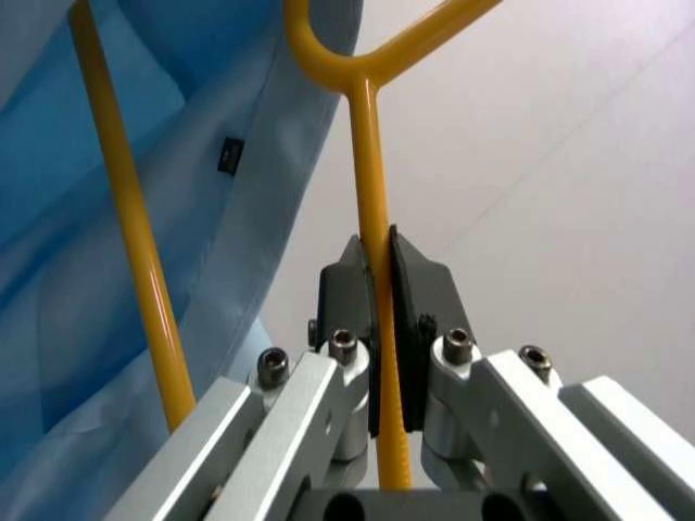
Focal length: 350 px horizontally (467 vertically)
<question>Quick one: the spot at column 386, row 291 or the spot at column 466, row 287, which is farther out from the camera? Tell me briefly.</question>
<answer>The spot at column 466, row 287 is deeper.</answer>
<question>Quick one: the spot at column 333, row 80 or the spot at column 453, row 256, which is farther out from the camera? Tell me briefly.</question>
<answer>The spot at column 453, row 256 is deeper.</answer>
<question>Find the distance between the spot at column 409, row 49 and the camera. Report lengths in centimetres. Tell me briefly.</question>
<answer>Its depth is about 13.9 cm.</answer>
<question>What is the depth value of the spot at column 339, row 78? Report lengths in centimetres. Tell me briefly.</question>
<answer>Estimated at 14.1 cm.</answer>
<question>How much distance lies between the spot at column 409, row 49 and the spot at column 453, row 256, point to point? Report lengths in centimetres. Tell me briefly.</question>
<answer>approx 62.7 cm</answer>
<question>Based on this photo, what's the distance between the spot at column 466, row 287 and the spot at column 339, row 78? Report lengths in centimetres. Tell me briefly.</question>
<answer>About 62.6 cm apart.</answer>
